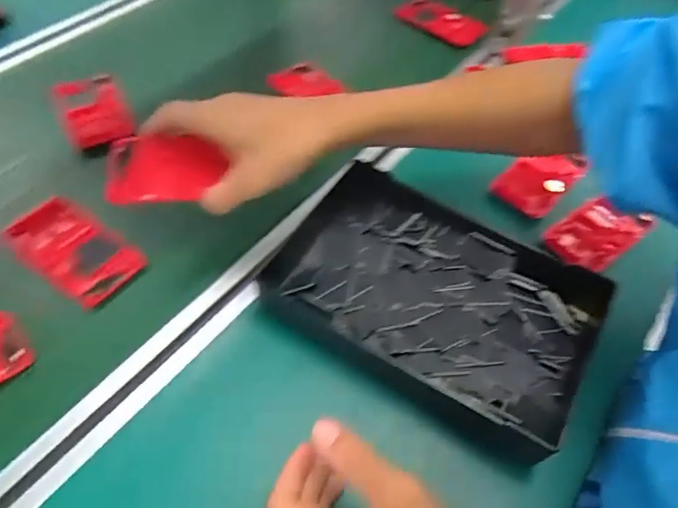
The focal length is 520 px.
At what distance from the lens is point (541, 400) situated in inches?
15.33

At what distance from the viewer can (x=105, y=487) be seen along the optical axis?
15.22 inches

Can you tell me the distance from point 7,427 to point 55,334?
7.5cm

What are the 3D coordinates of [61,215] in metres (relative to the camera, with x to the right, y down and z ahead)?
(-0.255, -0.036, 0.506)

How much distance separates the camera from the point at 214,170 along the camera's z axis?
424 millimetres

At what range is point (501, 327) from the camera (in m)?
0.414

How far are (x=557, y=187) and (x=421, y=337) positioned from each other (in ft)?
0.844

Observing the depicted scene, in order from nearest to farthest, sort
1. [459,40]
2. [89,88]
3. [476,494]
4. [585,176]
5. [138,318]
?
[476,494] < [138,318] < [585,176] < [89,88] < [459,40]

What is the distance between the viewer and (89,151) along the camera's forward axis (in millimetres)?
575

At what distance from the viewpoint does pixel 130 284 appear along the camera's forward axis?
48.2 cm

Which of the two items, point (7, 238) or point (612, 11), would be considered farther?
point (612, 11)

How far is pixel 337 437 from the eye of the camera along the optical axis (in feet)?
1.010

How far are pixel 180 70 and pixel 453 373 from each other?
75.0 cm

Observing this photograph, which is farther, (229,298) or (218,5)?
(218,5)

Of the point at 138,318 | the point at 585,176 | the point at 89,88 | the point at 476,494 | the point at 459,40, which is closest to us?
the point at 476,494

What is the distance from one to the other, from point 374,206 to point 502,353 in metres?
0.174

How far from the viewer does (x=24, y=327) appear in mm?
445

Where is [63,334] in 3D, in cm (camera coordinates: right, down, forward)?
(-22.5, 6.6, 44.8)

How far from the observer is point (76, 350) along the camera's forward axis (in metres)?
0.444

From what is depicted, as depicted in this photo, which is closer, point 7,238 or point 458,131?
point 458,131

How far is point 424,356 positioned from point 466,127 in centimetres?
19.2

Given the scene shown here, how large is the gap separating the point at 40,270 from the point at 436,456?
0.379 m

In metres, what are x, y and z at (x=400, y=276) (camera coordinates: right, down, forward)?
(0.054, 0.020, 0.453)
